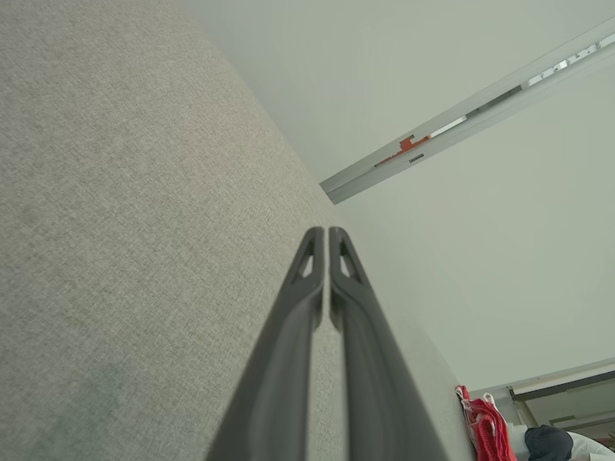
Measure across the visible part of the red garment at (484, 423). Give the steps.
Actual span ≈ 5.8 cm
Opposite edges: (470, 428), (503, 418)
Apparent span = √((503 − 470)² + (428 − 418)²) = 34 px
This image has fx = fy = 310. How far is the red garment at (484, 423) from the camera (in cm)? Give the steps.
Depth = focal length × actual span ÷ apparent span = 310 × 5.8 ÷ 34 = 52.9 cm
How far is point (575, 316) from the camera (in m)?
0.91
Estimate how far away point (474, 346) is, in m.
1.04
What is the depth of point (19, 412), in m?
0.11
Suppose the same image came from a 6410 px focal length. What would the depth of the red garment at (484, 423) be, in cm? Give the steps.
Depth = focal length × actual span ÷ apparent span = 6410 × 5.8 ÷ 34 = 1093.5 cm
